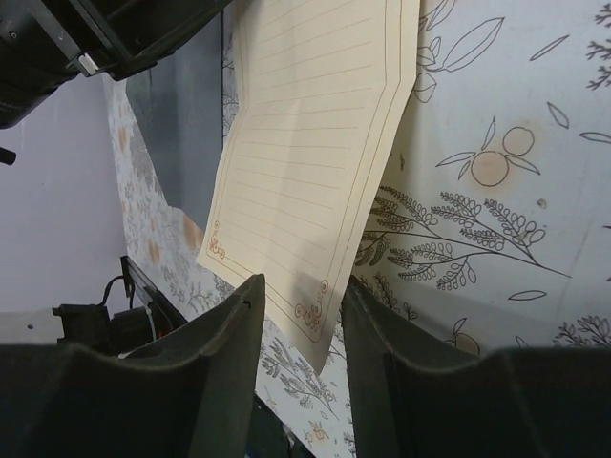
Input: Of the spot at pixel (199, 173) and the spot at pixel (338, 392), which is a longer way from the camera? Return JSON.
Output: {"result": "spot at pixel (199, 173)"}
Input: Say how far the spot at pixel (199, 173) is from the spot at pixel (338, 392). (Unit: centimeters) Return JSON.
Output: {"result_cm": 21.5}
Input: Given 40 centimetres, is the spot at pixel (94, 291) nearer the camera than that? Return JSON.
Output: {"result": false}
